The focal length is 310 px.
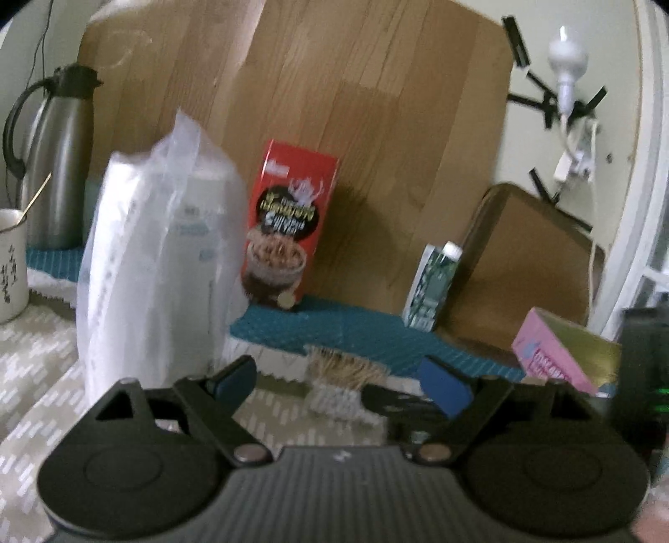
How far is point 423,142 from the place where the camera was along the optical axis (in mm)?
405

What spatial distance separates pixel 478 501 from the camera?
0.04 metres

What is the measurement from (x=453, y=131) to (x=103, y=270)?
45.8 cm

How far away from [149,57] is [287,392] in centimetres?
51.3

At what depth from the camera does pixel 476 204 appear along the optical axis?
1.460 ft

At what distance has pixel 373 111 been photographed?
0.39 m

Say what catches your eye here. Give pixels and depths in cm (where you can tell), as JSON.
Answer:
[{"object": "pink box", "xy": [548, 351], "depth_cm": 32.2}, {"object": "steel flask", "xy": [59, 159]}, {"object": "green carton", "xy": [435, 284], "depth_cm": 41.8}, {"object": "clear plastic bag", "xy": [163, 259]}, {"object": "white mug", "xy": [11, 267]}, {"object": "red snack tin", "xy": [289, 222], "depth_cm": 32.8}]

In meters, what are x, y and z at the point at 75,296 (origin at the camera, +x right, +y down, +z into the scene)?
(-0.261, 0.009, 0.221)

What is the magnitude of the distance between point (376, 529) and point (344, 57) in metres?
0.48

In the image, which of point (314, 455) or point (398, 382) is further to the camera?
point (398, 382)

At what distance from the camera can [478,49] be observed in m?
0.35

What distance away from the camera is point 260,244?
1.093ft

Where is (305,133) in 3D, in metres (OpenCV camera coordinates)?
(-0.051, -0.214, 0.394)

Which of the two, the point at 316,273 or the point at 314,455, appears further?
the point at 316,273

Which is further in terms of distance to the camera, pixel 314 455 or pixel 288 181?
pixel 288 181

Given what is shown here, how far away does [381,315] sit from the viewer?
1.448ft

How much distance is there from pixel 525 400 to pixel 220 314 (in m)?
0.12

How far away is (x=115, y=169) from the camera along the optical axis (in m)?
0.09
